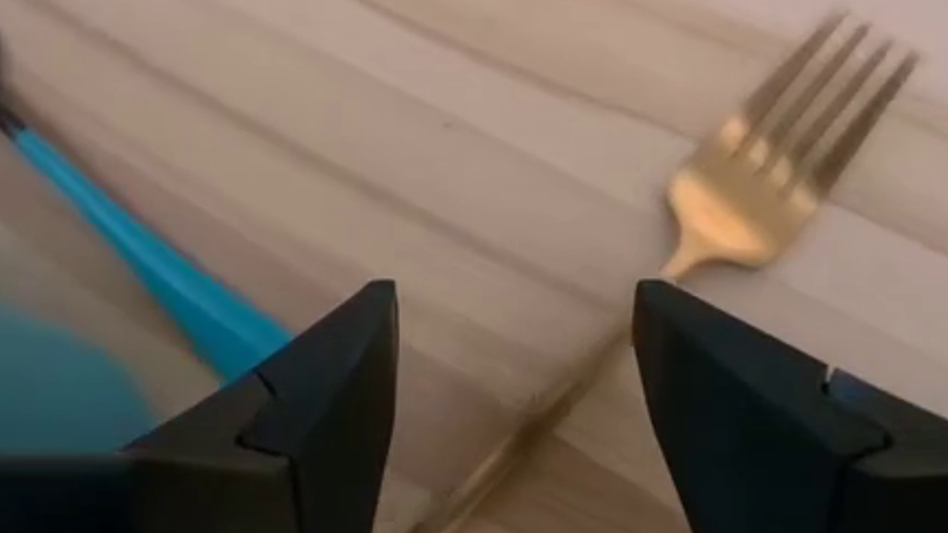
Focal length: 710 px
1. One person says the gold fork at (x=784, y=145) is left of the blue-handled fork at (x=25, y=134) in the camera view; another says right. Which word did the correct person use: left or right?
Right.
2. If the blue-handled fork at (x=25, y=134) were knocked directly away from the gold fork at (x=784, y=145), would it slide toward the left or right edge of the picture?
Left.
